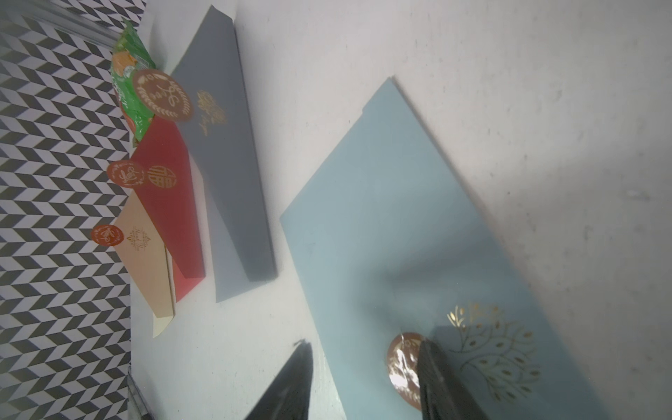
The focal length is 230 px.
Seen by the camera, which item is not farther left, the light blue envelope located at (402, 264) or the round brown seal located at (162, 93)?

The light blue envelope.

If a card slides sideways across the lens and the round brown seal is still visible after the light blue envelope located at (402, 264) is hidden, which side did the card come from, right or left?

Right.

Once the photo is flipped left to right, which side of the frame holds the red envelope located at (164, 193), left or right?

Right.

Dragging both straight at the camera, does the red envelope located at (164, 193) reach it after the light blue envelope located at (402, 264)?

Yes.

